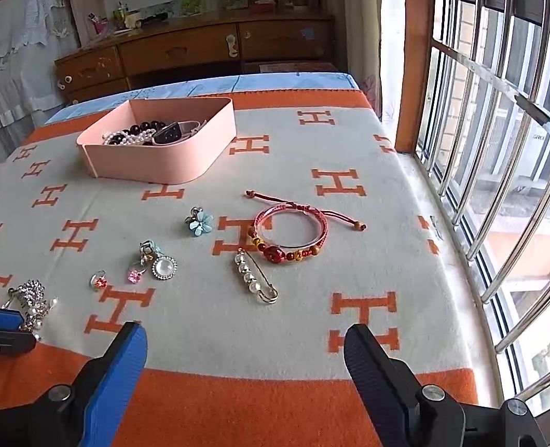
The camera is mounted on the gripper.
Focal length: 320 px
deeper object, the blue flower clip at (199,220) vs the pearl pin at (252,280): the blue flower clip
true distance the pink box at (175,161) to the cream blanket at (284,409): 0.24 meters
dist the pearl pin at (252,280) to the blue flower clip at (199,220): 0.07 meters
distance between the round pearl brooch at (162,265) and point (284,98): 0.35 meters
farther one between the round pearl brooch at (162,265) and point (284,98): point (284,98)
